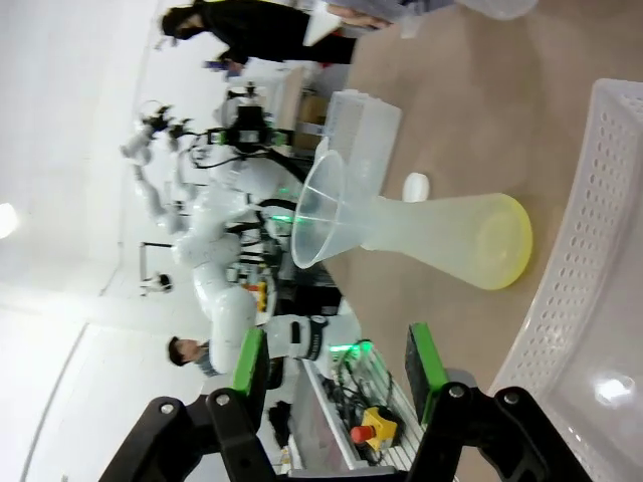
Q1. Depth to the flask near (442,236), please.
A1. 307 millimetres

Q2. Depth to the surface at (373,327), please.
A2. 638 millimetres

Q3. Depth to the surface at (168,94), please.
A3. 3625 millimetres

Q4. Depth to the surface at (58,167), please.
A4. 3461 millimetres

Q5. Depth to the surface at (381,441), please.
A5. 707 millimetres

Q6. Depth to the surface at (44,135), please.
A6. 3226 millimetres

